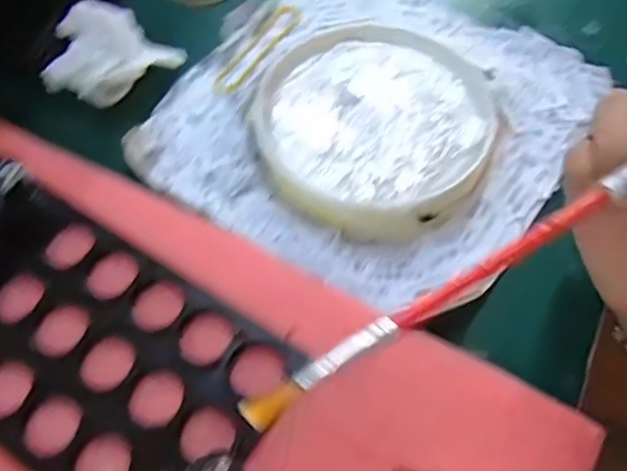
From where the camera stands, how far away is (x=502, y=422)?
0.24m

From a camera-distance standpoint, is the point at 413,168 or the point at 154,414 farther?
the point at 413,168

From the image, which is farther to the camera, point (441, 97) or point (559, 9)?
point (559, 9)

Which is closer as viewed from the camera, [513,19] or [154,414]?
[154,414]

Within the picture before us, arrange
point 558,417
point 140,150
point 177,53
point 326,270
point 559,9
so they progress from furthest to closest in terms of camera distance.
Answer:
1. point 559,9
2. point 177,53
3. point 140,150
4. point 326,270
5. point 558,417

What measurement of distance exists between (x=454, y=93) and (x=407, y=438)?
0.18 m

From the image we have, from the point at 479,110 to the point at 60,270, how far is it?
0.22 meters

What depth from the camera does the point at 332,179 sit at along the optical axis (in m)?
0.30

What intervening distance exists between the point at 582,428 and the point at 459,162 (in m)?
0.13

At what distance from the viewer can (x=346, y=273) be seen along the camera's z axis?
28.3 centimetres

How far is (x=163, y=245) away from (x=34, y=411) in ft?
0.29

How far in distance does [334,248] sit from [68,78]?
16.7 cm

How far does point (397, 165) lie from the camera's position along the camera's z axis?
0.30 meters

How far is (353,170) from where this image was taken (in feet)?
0.99

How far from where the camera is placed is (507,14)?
1.232 feet

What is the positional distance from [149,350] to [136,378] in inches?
0.50

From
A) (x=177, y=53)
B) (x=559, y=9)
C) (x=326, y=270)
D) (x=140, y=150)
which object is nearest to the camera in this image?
(x=326, y=270)

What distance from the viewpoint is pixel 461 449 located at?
23.5cm

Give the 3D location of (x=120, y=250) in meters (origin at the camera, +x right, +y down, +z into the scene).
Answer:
(-0.089, 0.007, 0.282)

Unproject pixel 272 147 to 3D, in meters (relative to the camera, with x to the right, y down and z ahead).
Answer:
(-0.021, -0.043, 0.308)

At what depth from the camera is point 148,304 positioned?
0.877 ft

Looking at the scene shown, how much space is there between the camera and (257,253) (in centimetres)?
28.2

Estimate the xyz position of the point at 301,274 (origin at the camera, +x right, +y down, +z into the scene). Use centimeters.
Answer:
(-0.5, 1.8, 27.8)
